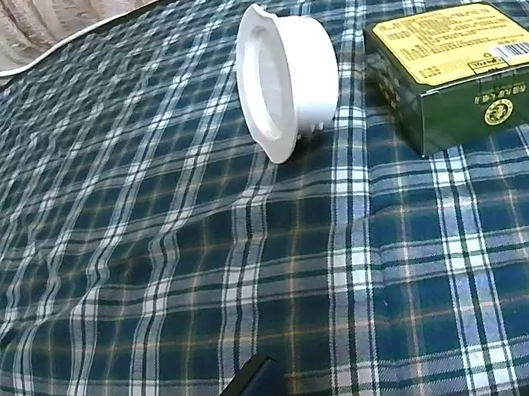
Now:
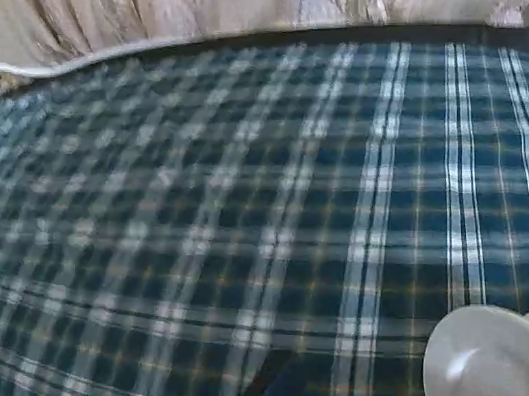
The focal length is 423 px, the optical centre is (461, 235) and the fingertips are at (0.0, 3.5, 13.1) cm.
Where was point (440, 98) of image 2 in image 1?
out of view
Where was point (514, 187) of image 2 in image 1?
[335, 17]
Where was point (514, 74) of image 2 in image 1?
out of view
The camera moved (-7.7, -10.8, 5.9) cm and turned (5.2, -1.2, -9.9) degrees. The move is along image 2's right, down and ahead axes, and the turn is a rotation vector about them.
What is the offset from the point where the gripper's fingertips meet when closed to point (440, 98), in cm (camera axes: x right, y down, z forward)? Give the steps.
Match in image 1: out of view, so can't triangulate
Depth ≈ 23.5 cm
Right of the camera ≈ -1.2 cm
Down from the camera ≈ -7.9 cm
Offset = (right, down, depth) - fingertips = (-1.2, -7.9, 23.5) - (0.0, 3.5, 13.1) = (-1.2, -11.4, 10.4) cm
Between the fingers? no
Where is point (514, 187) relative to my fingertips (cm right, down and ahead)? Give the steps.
Match in image 1: (335, 17)
Lens distortion: too large to triangulate
Depth ≈ 19.3 cm
Right of the camera = (x - centre x) * depth / focal length = (514 - 461) * 19.3 / 423 = 2.4 cm
Down from the camera = (y - centre y) * depth / focal length = (187 - 235) * 19.3 / 423 = -2.2 cm
Offset = (right, down, depth) - fingertips = (2.4, -2.2, 19.3) - (0.0, 3.5, 13.1) = (2.4, -5.7, 6.2) cm
Between the fingers? no
